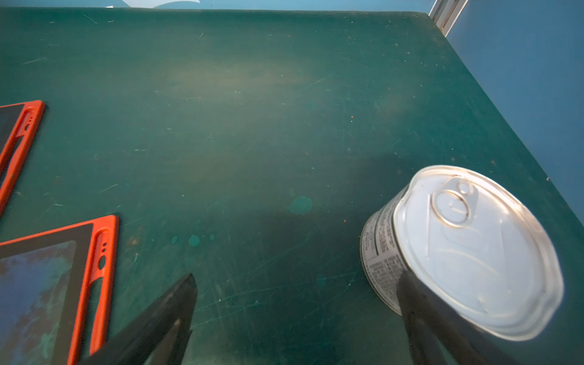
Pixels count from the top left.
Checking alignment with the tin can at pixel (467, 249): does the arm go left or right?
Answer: With respect to the fingers, the tin can at pixel (467, 249) is located on the right.
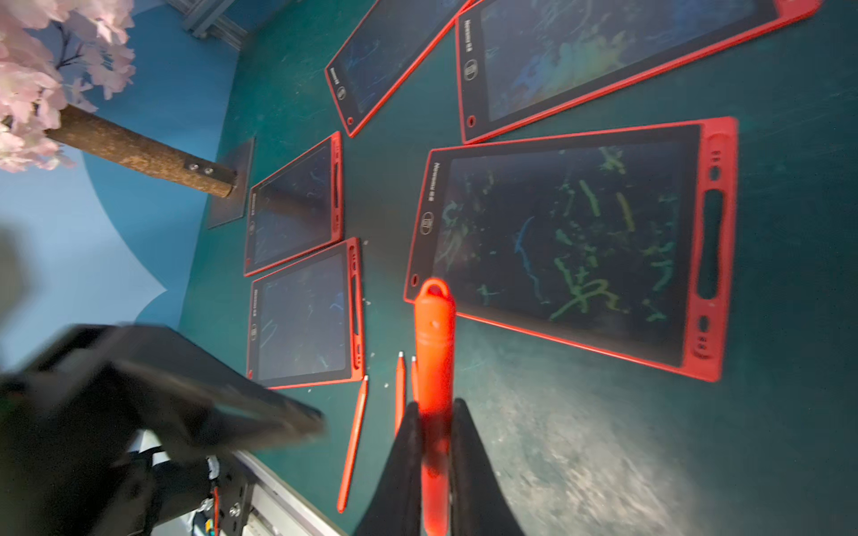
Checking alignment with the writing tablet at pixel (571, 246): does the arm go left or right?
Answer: With respect to the fingers, the writing tablet at pixel (571, 246) is located on the right.
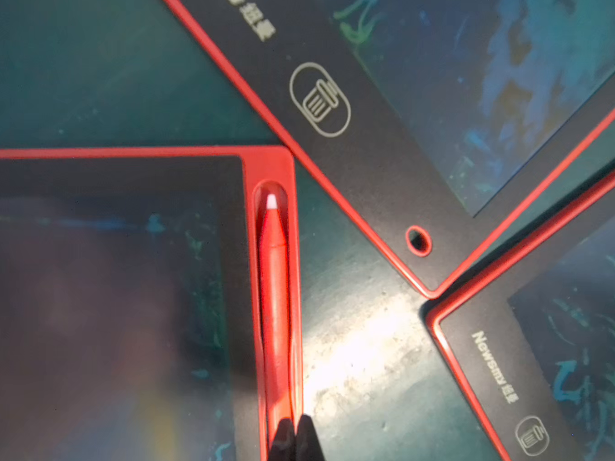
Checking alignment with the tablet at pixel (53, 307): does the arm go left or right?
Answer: With respect to the fingers, the tablet at pixel (53, 307) is located on the left.
